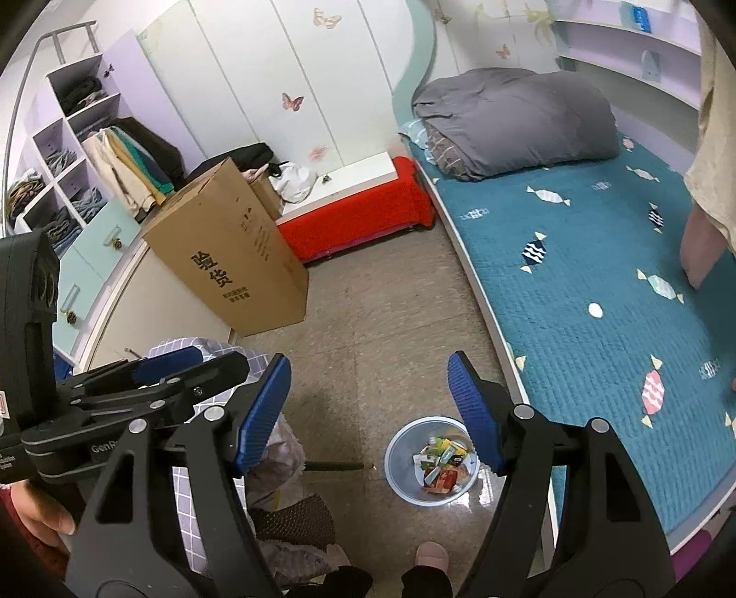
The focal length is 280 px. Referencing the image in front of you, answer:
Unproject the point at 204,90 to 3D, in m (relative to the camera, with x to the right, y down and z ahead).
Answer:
(-0.919, -1.071, 1.105)

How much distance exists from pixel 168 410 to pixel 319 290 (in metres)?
1.475

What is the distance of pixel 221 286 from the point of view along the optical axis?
3.979 feet

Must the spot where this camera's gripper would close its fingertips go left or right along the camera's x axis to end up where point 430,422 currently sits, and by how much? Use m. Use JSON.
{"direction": "right", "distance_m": 0.157}

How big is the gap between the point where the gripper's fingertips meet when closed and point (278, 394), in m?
0.048

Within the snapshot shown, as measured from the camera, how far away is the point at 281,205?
57.02 inches

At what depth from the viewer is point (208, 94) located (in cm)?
112.3

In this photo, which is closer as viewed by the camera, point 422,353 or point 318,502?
point 318,502

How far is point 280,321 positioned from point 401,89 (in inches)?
54.95

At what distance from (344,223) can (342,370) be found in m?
0.734

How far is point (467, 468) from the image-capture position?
0.708 m

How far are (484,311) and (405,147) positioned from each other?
1170 mm

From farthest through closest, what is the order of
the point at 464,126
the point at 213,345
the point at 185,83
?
the point at 185,83, the point at 464,126, the point at 213,345

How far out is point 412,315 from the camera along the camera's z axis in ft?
4.033

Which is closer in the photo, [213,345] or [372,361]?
[213,345]

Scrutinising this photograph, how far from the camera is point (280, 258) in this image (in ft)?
4.444

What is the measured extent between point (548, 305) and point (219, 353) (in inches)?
29.32

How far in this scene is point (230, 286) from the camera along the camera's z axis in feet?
3.999

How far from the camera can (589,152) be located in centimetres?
80.2

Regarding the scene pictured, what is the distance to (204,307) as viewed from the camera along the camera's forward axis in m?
1.314

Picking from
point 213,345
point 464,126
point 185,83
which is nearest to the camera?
point 213,345

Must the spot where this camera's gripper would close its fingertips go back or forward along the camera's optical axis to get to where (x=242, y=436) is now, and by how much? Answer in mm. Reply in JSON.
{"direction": "back", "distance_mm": 64}

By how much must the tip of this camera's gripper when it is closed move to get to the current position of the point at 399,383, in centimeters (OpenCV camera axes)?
(11.2, 34.8, 91.3)

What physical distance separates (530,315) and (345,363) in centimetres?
80.9

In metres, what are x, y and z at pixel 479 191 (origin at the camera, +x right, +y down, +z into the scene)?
(0.397, -0.334, 0.944)

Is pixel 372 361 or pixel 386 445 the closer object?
pixel 386 445

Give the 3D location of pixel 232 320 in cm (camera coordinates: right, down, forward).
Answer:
(-74.4, 20.2, 139.5)
